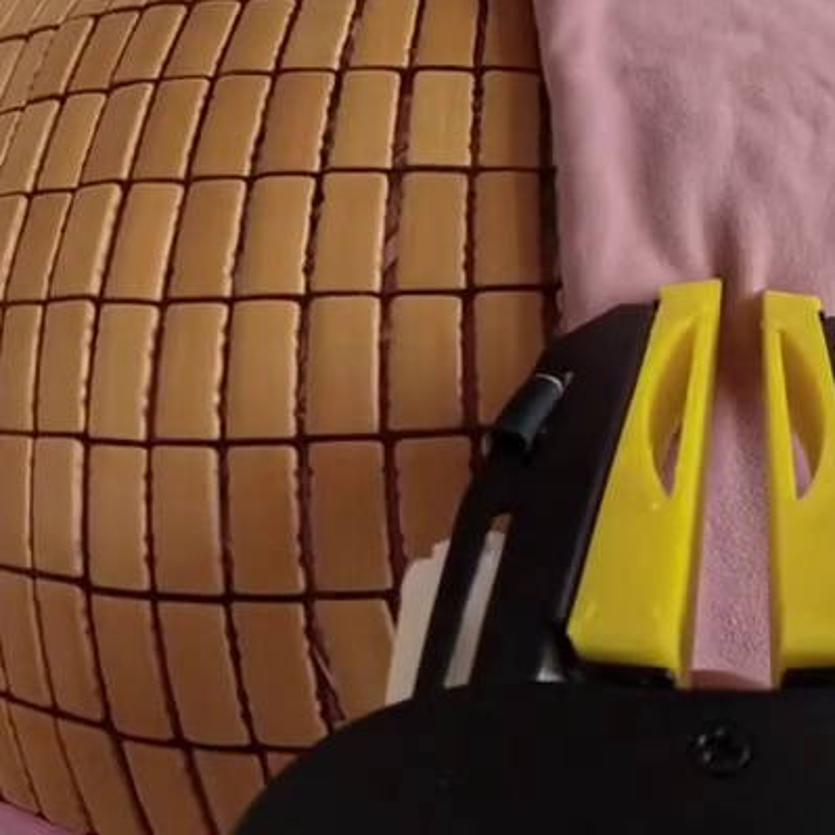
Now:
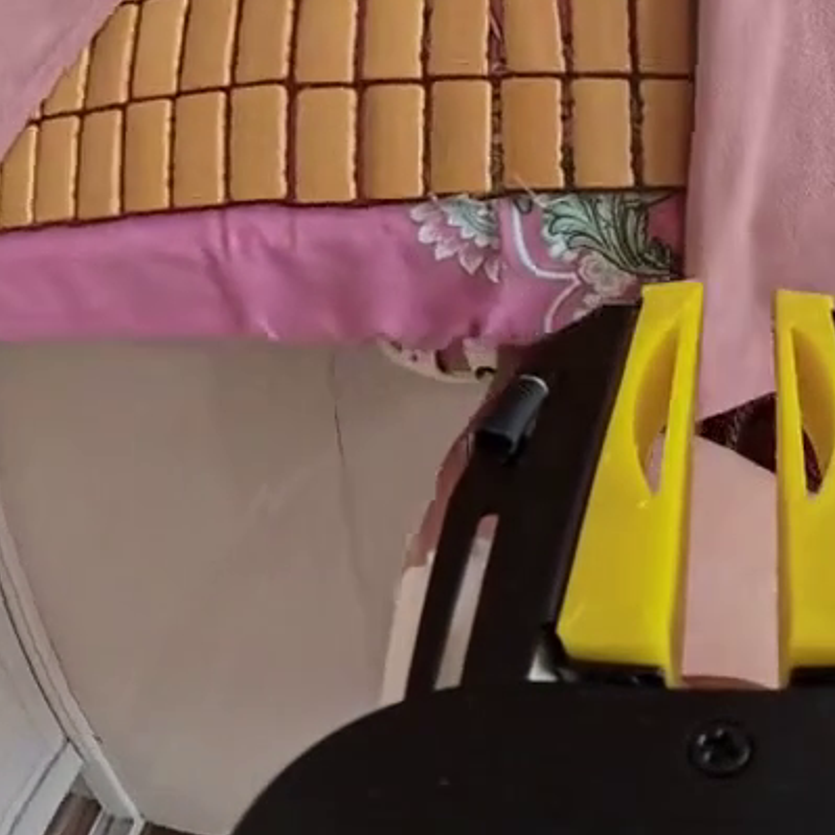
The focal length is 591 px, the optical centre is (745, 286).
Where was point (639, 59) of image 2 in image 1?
hidden
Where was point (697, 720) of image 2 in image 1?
on the gripper
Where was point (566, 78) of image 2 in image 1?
hidden
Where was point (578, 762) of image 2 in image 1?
on the gripper
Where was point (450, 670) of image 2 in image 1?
on the gripper
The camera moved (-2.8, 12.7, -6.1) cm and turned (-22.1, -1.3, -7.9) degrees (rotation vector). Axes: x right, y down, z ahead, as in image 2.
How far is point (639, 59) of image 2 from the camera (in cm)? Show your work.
Match in image 1: hidden, so can't triangulate
Depth by eye ≈ 22.8 cm
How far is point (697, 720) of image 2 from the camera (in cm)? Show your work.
Match in image 1: it moves with the camera, so can't triangulate
Depth by eye ≈ 4.8 cm
